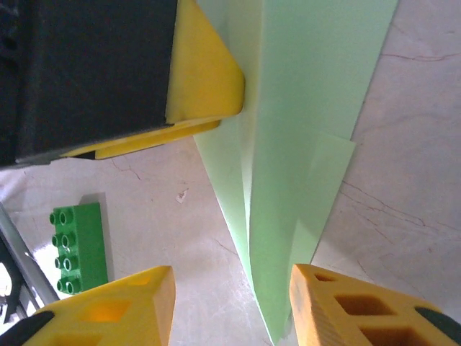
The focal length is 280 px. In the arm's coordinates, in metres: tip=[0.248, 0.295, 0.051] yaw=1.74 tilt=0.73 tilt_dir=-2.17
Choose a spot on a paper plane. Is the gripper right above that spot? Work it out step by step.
Paper plane: at (302, 108)
Spot straight below the gripper: (280, 253)
Error right in the image ≈ 0.013 m
Error up in the image ≈ 0.063 m
Image right, in the arm's axes = (cos(yaw), sin(yaw)) = (cos(1.74), sin(1.74)) = (-0.168, 0.986)
Image up, in the arm's axes = (-sin(yaw), cos(yaw)) = (-0.986, -0.168)
Move = error right · image right + error up · image up = 0.013 · (-0.168, 0.986) + 0.063 · (-0.986, -0.168) = (-0.064, 0.002) m
Target = tip + move = (0.248, 0.295) + (-0.064, 0.002) = (0.184, 0.297) m
Distance to move = √((-0.064)² + 0.002²) = 0.064 m
Lined up (within 0.02 m)? 0.064 ≥ 0.02, so no
